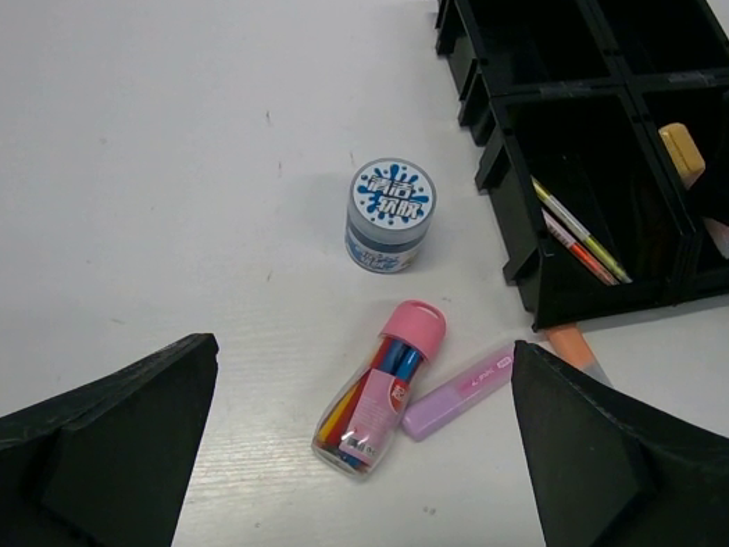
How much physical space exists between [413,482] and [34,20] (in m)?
0.543

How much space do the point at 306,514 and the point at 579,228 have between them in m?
0.318

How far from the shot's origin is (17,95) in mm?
495

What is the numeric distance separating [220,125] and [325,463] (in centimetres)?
30.6

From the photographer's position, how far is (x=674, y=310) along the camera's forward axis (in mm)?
449

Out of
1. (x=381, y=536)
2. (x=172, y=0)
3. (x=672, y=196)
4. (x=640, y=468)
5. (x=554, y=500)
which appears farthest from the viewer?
(x=172, y=0)

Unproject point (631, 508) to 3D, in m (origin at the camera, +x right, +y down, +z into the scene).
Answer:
(0.038, 0.034, 0.075)

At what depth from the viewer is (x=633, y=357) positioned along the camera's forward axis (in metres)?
0.429

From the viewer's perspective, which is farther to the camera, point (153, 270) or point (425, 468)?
point (153, 270)

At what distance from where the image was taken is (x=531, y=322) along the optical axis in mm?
437

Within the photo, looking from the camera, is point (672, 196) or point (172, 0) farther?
point (172, 0)

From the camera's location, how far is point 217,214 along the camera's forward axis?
459 mm

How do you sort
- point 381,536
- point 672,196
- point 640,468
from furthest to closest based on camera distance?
point 672,196 → point 381,536 → point 640,468

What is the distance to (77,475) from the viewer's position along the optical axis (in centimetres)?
8.4

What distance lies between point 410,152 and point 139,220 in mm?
240

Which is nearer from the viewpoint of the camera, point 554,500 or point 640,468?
point 640,468

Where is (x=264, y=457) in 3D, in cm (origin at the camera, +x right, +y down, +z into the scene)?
(-7.0, 12.9, 38.2)

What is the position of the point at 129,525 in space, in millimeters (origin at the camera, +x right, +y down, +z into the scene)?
(-44, 47, 101)

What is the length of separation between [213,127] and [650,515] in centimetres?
48.6

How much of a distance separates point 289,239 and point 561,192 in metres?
0.247

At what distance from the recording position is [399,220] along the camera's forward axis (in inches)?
15.26

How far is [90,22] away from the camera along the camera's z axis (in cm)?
53.5

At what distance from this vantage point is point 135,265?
43.5 cm
